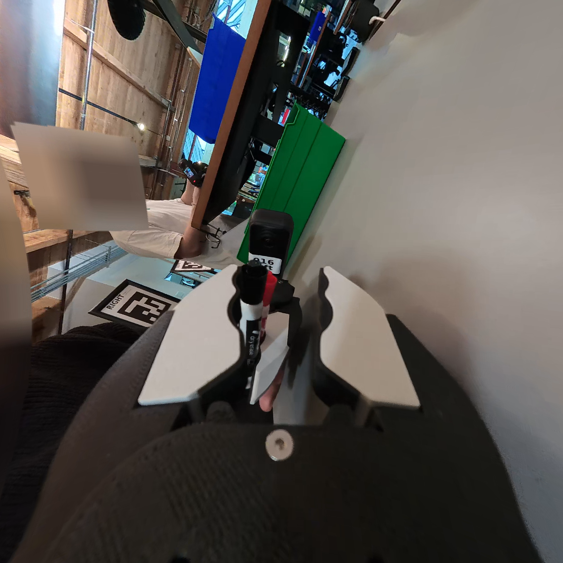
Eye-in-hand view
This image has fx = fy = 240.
How far off is pixel column 361, row 313 from whoever took this picture in inches?
Answer: approx. 3.7 in
Which one is more distant from the lens: pixel column 98, row 360 or pixel column 331, row 44?
Answer: pixel column 331, row 44
How far does pixel column 531, row 359 lie from the point of view of this shot in inches?
Answer: approx. 3.4 in
What is the Euclidean distance between pixel column 531, row 359 and pixel column 361, row 313 in inches?
Answer: approx. 2.4 in
